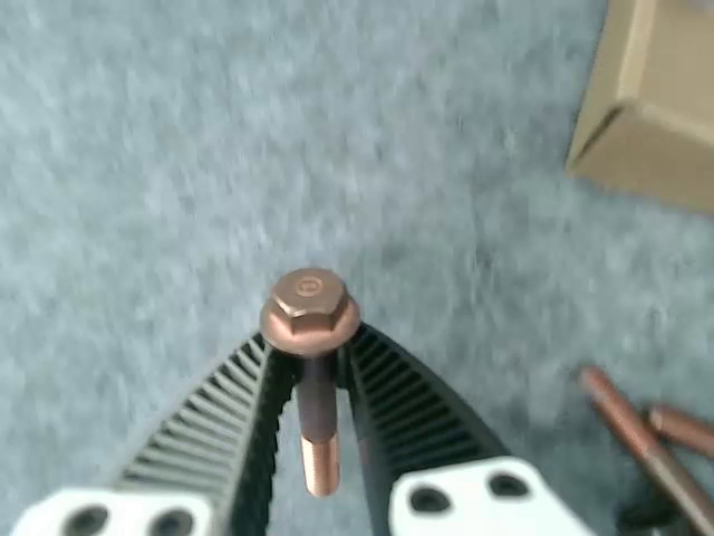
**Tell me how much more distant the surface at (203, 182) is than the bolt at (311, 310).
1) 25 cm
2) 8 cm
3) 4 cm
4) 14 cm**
2

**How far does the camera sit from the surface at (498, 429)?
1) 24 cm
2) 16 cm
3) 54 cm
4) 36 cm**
2

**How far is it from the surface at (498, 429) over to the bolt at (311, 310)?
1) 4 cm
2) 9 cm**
2

